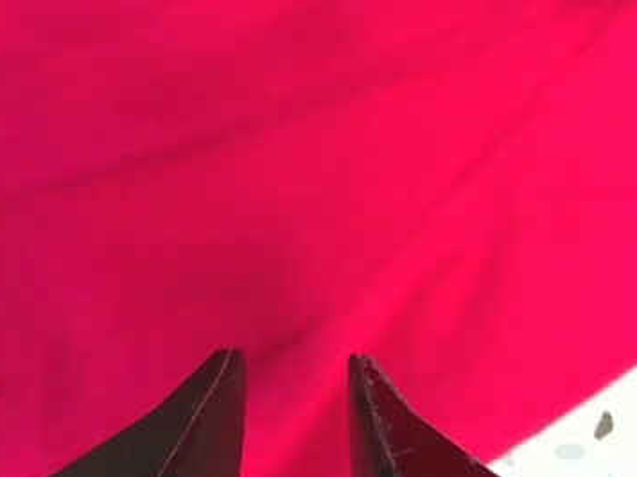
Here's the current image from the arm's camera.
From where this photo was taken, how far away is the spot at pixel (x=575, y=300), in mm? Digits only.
184
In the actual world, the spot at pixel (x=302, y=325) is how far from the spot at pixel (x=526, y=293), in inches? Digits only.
2.3
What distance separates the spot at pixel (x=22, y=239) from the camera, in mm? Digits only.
155
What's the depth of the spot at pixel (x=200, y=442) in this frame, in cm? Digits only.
9.4
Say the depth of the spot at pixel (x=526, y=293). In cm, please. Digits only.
18.1
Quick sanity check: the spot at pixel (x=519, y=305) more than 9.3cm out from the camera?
Yes
